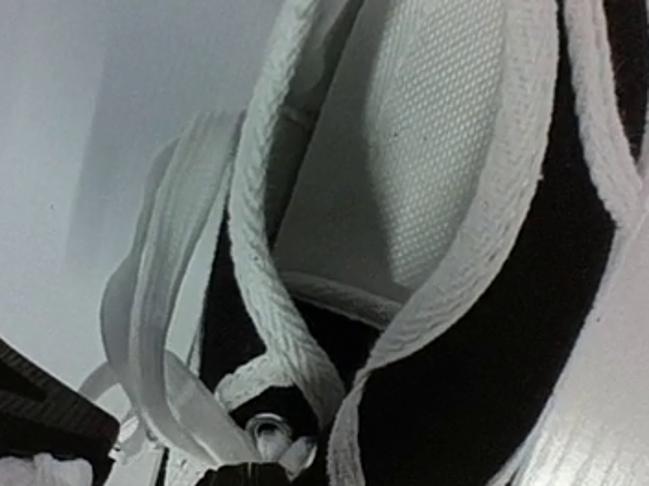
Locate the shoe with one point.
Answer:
[546,278]

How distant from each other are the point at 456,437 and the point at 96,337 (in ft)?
0.522

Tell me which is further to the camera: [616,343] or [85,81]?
[85,81]

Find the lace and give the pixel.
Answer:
(163, 278)

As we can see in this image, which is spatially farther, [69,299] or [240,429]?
[69,299]

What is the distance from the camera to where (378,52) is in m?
0.126

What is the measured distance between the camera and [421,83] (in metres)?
0.123

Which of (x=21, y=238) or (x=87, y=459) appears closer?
(x=87, y=459)

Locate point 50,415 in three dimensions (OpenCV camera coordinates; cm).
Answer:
(-4.8, 3.2, 10.4)

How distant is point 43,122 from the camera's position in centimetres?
23.5

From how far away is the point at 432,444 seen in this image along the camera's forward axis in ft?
0.355

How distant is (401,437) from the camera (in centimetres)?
10.8

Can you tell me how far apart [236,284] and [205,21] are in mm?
110

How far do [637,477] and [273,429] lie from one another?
0.091m

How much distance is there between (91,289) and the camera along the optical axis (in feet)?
0.739

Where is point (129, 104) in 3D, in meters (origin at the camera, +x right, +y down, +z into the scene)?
(-0.068, -0.048, 0.210)

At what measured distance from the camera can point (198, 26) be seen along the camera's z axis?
0.193m

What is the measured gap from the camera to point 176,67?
7.80 inches

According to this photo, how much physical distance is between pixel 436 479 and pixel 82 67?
7.60 inches
